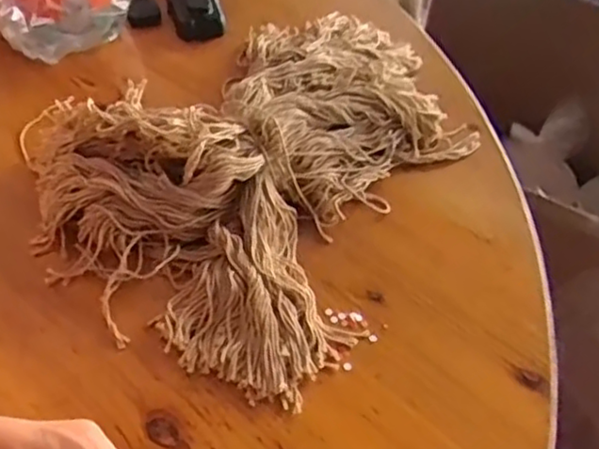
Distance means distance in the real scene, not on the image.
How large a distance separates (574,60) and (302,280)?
75.8 cm

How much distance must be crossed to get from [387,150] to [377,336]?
18.1 cm

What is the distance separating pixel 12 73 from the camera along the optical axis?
628 millimetres

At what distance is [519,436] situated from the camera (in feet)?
1.408

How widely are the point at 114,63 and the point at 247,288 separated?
31.9 centimetres

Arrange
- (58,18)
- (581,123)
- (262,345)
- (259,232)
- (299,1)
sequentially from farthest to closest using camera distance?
1. (581,123)
2. (299,1)
3. (58,18)
4. (259,232)
5. (262,345)

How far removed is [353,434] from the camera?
16.58 inches

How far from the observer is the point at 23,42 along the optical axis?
62.1 centimetres

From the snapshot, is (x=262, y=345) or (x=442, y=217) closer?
(x=262, y=345)

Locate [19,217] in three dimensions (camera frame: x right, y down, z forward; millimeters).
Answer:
(-216, -5, 506)

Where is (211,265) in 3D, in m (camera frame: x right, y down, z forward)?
(-0.064, 0.030, 0.479)

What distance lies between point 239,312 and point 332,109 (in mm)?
194

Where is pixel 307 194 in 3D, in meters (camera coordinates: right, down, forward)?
(0.006, -0.023, 0.530)

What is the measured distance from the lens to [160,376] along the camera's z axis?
43.0cm

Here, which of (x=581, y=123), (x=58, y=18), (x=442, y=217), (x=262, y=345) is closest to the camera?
(x=262, y=345)

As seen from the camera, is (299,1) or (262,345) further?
(299,1)

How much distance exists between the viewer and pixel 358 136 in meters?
0.563

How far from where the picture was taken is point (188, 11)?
692 millimetres

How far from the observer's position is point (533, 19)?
38.76 inches

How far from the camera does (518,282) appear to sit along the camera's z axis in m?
0.511

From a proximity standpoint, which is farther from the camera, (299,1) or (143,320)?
(299,1)

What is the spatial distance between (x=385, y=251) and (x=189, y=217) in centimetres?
15.3

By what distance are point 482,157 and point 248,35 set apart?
26.6 centimetres
